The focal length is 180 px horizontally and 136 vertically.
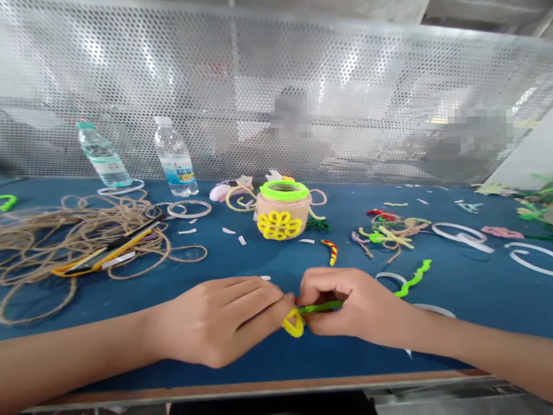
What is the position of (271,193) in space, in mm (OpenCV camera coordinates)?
(-7, -27, 276)

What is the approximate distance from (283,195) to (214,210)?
227 mm

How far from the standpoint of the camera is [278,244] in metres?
0.321

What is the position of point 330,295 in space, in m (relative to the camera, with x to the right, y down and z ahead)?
(0.058, 0.124, 0.192)

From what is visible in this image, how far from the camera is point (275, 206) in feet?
0.903

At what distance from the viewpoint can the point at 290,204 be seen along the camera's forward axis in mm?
271

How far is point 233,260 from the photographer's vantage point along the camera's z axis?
28.1 cm

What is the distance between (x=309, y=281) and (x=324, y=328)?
0.045 metres

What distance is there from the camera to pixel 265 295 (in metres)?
0.143

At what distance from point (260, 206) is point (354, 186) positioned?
0.482 m

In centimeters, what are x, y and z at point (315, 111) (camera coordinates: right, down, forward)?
(22.9, -73.9, 107.4)

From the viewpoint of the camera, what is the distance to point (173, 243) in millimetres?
318

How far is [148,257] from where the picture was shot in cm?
27.7

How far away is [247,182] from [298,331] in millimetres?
486

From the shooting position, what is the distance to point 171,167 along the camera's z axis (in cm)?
44.3

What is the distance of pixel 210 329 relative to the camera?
0.118m

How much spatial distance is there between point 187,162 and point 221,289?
430 millimetres

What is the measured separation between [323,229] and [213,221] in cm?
22.9
